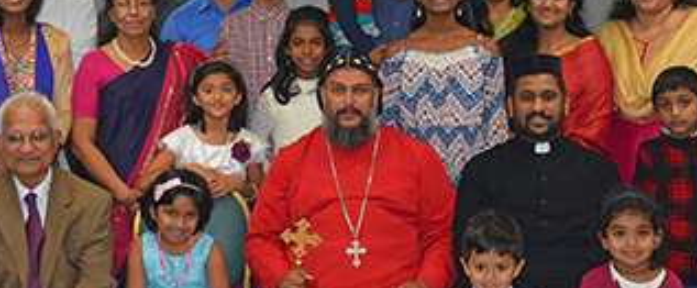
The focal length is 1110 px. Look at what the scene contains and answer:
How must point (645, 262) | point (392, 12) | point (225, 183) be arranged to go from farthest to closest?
point (392, 12), point (225, 183), point (645, 262)

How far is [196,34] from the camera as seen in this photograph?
5.45 metres

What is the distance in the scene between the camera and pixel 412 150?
4235mm

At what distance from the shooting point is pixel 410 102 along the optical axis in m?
4.55

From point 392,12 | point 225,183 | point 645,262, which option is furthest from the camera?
point 392,12

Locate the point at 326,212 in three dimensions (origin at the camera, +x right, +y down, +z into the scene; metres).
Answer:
(-0.08, 0.26, 4.16)

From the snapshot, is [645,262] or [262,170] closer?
[645,262]

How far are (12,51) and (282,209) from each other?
1.36 meters

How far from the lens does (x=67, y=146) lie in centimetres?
471

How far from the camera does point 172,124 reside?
4687 millimetres

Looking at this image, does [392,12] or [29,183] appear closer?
[29,183]

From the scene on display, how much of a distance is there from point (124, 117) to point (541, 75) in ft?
5.74

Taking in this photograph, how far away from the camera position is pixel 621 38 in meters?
4.67

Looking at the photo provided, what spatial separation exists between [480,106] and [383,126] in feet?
1.45

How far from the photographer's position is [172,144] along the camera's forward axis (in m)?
4.51

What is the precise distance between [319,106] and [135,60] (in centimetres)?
86

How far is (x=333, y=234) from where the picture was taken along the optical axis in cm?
412

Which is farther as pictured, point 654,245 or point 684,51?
point 684,51

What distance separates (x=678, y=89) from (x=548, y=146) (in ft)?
1.68

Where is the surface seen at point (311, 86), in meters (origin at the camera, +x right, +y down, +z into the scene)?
(-0.16, -0.24, 4.71)

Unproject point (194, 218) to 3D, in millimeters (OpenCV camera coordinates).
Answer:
(-563, 274, 4052)

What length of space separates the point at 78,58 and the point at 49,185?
4.38 ft

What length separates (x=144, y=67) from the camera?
15.4 feet
